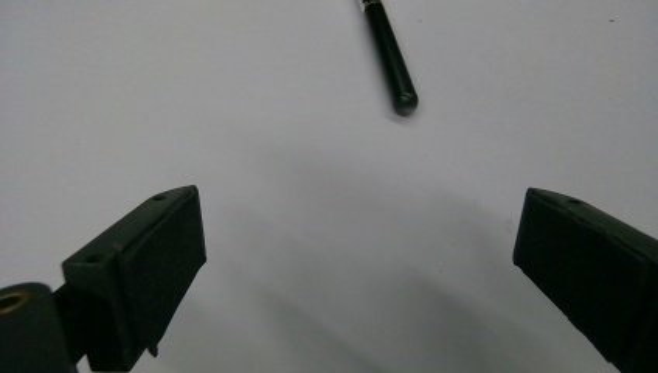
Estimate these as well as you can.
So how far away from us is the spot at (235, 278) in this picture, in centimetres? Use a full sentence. The distance from the camera to the spot at (235, 278) is 12.1 cm.
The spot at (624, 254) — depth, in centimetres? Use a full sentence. The distance from the camera to the spot at (624, 254) is 6.2 cm.
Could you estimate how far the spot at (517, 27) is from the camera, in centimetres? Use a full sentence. From the viewpoint of this photo, the spot at (517, 27) is 18.7 cm away.
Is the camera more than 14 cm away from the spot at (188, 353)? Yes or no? No.
